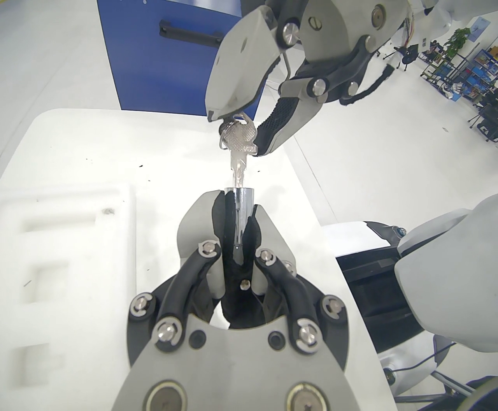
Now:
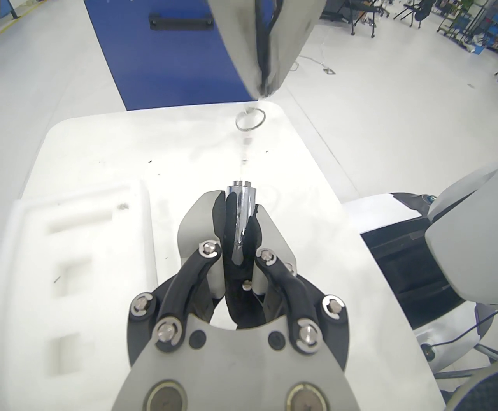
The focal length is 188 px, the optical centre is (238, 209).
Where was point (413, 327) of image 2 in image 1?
[377, 351]
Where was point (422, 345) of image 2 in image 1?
[384, 369]
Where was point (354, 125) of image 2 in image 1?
[336, 153]
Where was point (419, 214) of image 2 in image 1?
[388, 243]
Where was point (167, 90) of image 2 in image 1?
[166, 96]
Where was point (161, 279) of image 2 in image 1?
[140, 291]
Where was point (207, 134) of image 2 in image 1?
[202, 146]
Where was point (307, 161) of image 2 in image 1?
[294, 185]
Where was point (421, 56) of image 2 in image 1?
[403, 97]
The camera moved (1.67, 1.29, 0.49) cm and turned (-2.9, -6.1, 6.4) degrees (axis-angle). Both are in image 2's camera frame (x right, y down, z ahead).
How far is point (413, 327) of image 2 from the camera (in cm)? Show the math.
Same point in image 1: (377, 351)
Lens distortion: too large to triangulate
Depth ≈ 48.9 cm
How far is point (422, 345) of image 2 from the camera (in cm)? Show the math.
Same point in image 1: (384, 369)
Lens distortion: too large to triangulate
Depth ≈ 44.7 cm
